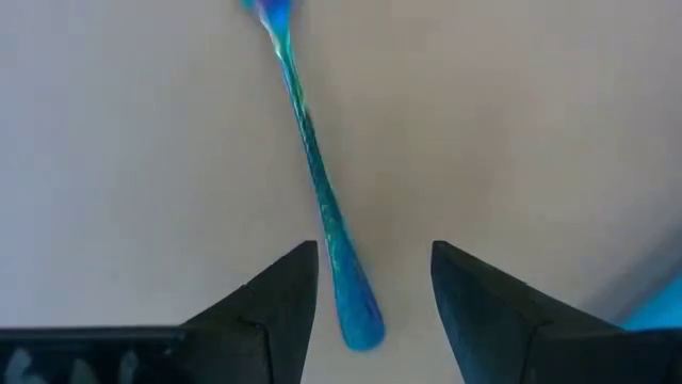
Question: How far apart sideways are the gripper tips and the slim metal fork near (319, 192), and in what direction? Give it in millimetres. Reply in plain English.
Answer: The lateral move that lines the hand up with the slim metal fork near (319, 192) is 19 mm left.

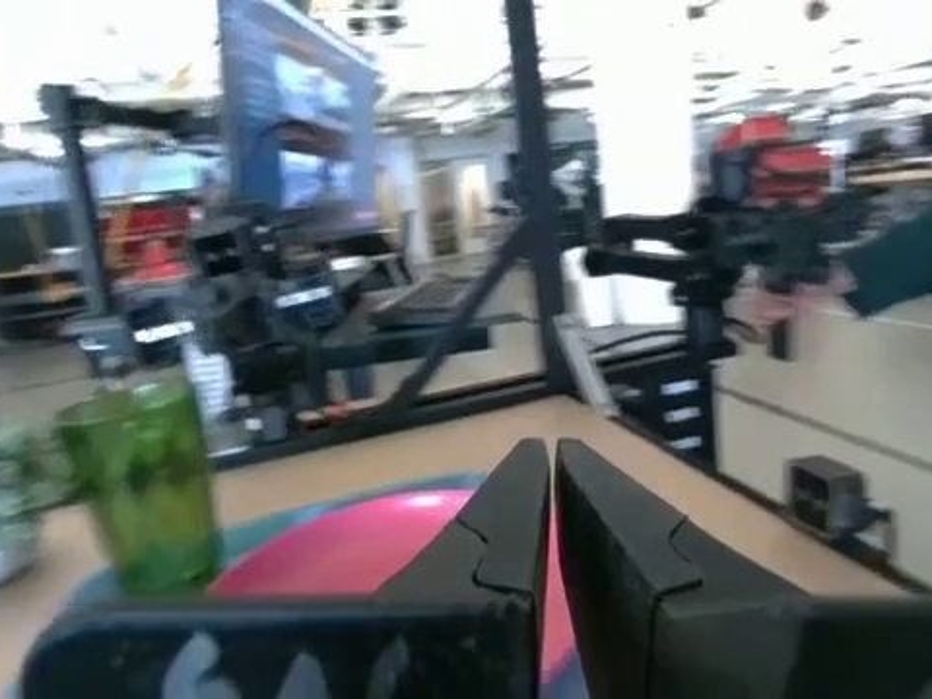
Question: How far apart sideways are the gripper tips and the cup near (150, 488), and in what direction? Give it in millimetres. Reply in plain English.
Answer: The lateral move that lines the hand up with the cup near (150, 488) is 237 mm left.

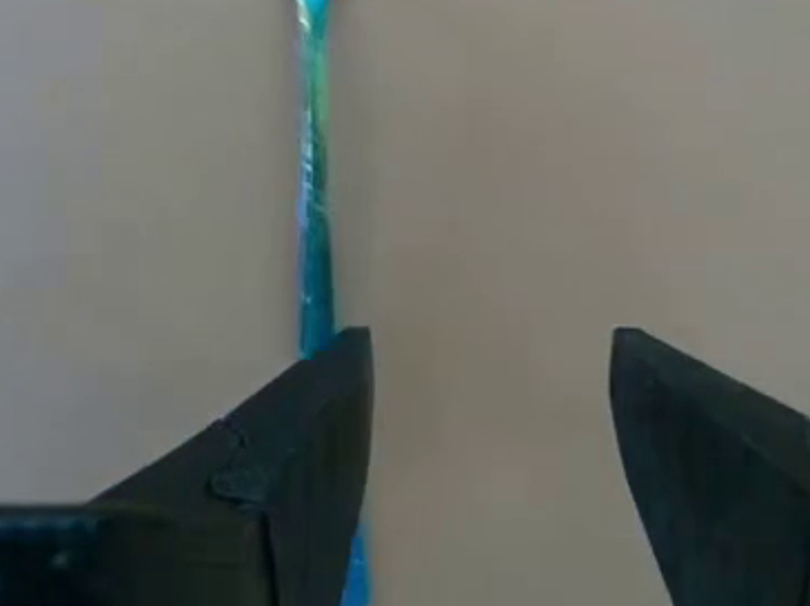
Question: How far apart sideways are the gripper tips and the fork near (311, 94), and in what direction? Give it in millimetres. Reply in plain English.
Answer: The lateral move that lines the hand up with the fork near (311, 94) is 32 mm left.

